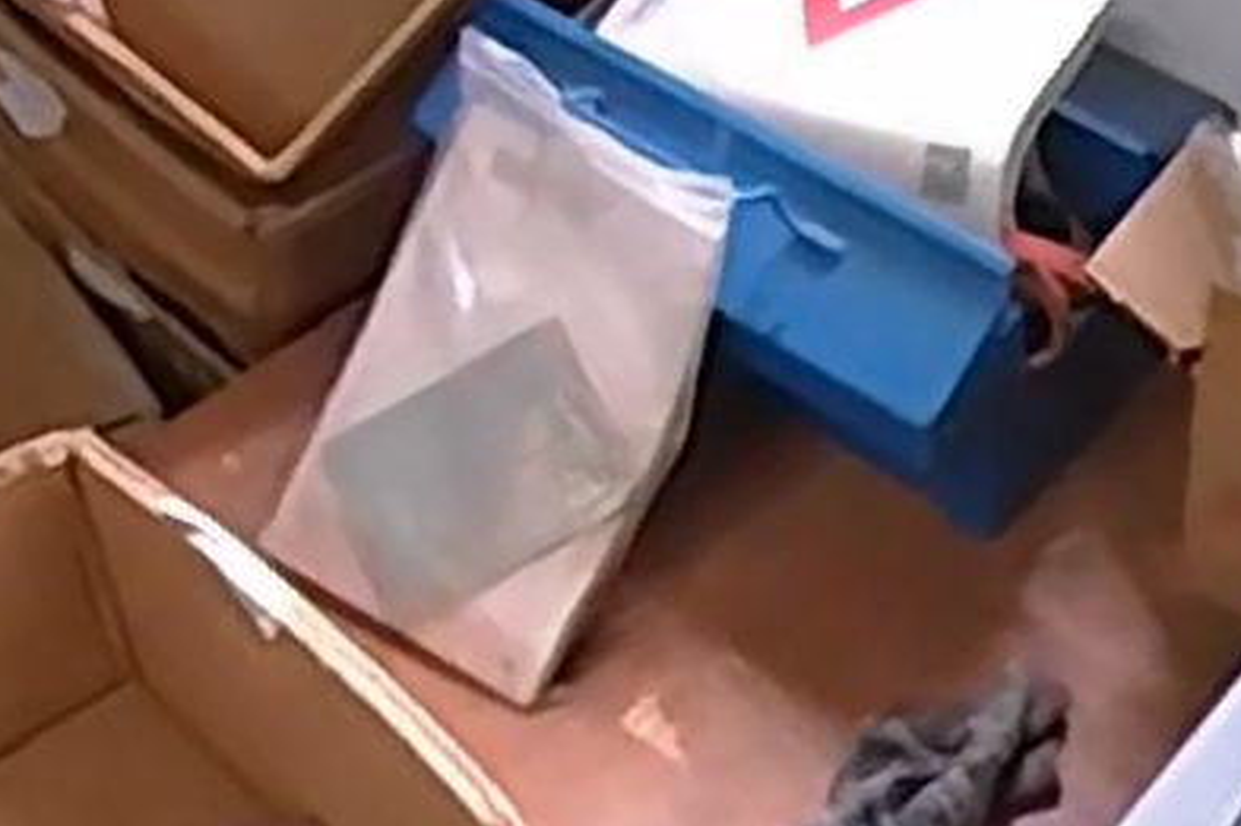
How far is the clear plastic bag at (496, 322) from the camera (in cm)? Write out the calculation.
Opposite edges: (607, 132), (409, 640)
Actual span ≈ 27.1 cm
Span in pixels = sqrt((607 - 409)^2 + (640 - 132)^2) = 545 px
Focal length ≈ 2280 px
Depth = focal length * actual span / span in pixels = 2280 * 27.1 / 545 = 113.4 cm
